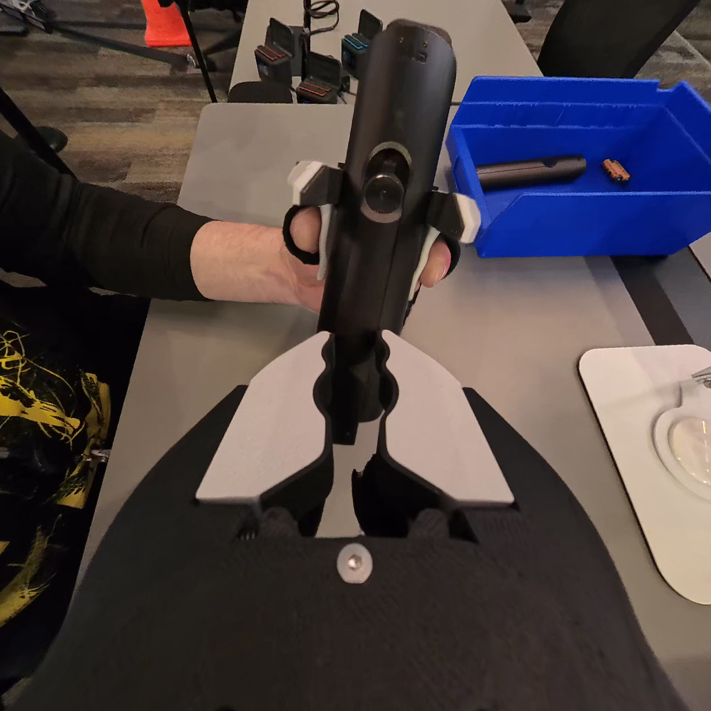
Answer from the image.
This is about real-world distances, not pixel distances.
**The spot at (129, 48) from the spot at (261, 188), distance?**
about 272.2 cm

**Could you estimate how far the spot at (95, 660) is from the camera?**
about 3.9 cm

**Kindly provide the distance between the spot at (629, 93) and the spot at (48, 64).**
about 315.6 cm

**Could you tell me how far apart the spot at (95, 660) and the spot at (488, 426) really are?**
about 8.4 cm

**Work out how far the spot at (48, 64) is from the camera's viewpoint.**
about 190.5 cm

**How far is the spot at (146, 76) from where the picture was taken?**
about 188.7 cm

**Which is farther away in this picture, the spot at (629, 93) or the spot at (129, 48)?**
the spot at (129, 48)

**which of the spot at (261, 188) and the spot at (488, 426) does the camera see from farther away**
the spot at (261, 188)

